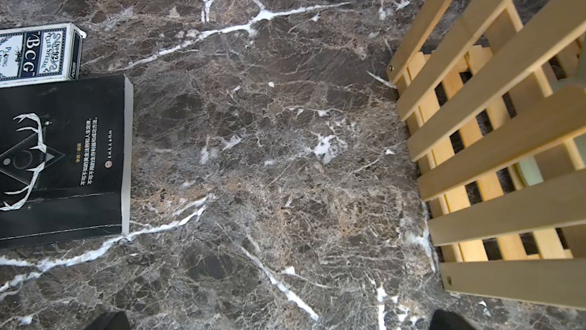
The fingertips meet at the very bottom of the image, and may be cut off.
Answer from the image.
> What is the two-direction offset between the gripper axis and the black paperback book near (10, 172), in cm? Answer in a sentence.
It's 24.1 centimeters to the left and 5.9 centimeters down.
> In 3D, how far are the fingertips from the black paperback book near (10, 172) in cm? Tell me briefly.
Estimated at 30.7 centimeters.
